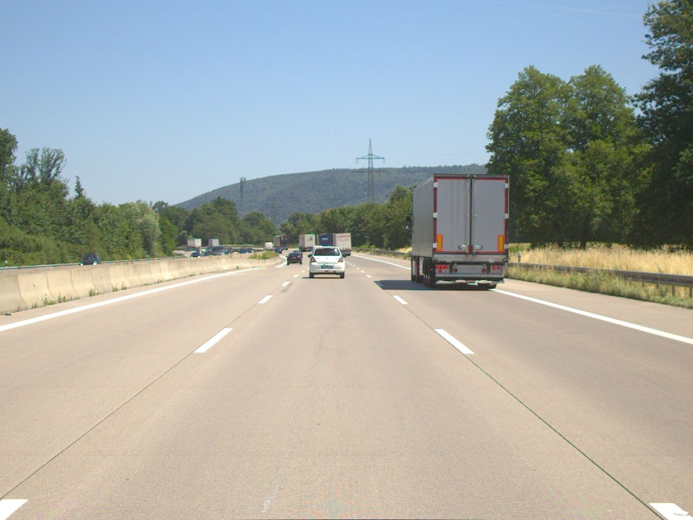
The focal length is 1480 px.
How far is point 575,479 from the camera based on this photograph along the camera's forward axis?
31.9ft

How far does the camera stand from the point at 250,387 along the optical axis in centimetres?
1569

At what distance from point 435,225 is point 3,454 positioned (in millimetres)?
39522

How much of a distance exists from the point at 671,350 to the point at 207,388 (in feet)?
28.2

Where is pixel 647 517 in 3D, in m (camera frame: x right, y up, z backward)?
(1.69, -1.43, -8.34)

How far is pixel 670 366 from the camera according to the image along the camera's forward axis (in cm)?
1878

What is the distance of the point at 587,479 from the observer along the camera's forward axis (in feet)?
31.7

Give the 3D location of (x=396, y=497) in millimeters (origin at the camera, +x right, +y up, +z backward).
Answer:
(297, -1411, -8888)

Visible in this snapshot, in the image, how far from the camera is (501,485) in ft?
30.8

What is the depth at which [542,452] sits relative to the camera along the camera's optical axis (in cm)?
1090

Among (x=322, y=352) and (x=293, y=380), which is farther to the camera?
(x=322, y=352)

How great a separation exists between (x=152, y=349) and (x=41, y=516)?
42.2 ft

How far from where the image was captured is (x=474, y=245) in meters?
49.6

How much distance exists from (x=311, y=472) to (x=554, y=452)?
6.84 ft

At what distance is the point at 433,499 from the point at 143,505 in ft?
5.62

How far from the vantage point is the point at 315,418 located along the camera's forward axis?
13.0m

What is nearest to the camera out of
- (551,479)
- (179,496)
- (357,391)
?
(179,496)

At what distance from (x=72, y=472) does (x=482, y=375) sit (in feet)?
26.5

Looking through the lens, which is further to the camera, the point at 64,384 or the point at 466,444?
the point at 64,384

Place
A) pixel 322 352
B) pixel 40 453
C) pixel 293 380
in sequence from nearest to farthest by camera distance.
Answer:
pixel 40 453 < pixel 293 380 < pixel 322 352

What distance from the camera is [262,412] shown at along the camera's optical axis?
1346 centimetres

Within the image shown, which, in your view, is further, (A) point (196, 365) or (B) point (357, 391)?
(A) point (196, 365)

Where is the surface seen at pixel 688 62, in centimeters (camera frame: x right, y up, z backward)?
(1533, 879, -6649)
